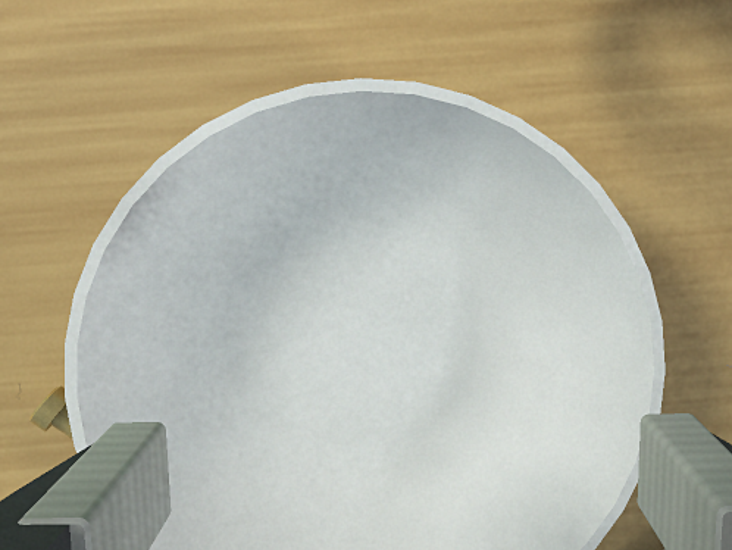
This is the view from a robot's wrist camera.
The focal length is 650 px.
In the direction the gripper is pointing, how far off is the bowl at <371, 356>? Use inches.
Answer: 3.7 inches
How far sideways must you move the gripper to be aligned with the bowl? Use inches.
Answer: 0.4 inches to the left
How far up or down in the gripper frame must the TCP shift to be aligned with the point at <603, 130>? Use inches.
Answer: 2.1 inches up
how far is the point at <183, 338> away from the gripper tips
Use inches.
Answer: 4.1 inches
Relative to my gripper, is the point at <603, 130> on the left or the right?
Answer: Right
How far in front of the tool tip does the point at <603, 130> sit along the gripper's axis, ignoring sideways offset? Use inches.
Answer: 4.0 inches
